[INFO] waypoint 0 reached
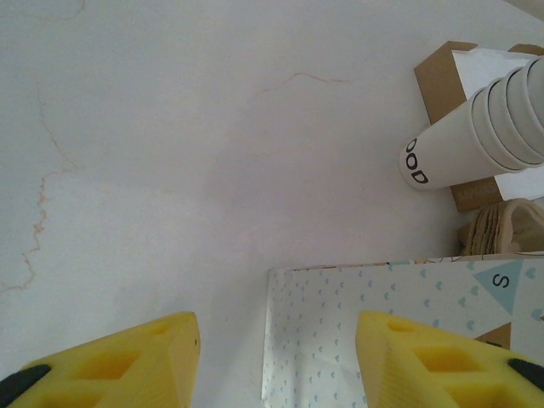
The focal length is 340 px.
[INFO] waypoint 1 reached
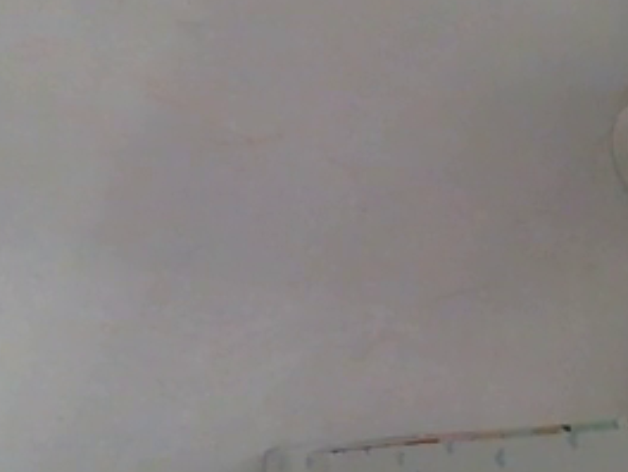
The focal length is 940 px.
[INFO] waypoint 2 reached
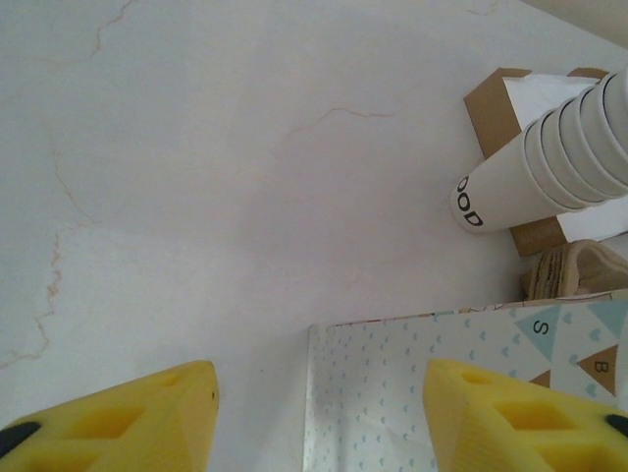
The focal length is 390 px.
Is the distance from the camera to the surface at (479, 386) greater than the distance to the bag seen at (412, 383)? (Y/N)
N

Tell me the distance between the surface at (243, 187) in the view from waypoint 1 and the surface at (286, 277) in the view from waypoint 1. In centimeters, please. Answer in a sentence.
In the real scene, the surface at (243, 187) in the view from waypoint 1 and the surface at (286, 277) in the view from waypoint 1 are separated by 3.7 cm, point to point.

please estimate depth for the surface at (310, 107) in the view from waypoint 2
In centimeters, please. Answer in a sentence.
In camera coordinates, the surface at (310, 107) in the view from waypoint 2 has a depth of 38.9 cm.

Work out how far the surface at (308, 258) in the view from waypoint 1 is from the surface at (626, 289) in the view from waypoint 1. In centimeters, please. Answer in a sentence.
The surface at (626, 289) in the view from waypoint 1 lies at a distance from the surface at (308, 258) in the view from waypoint 1 of about 14.6 cm.

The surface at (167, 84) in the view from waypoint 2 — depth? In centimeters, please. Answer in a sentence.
The z-distance from the camera to the surface at (167, 84) in the view from waypoint 2 is 34.1 cm.

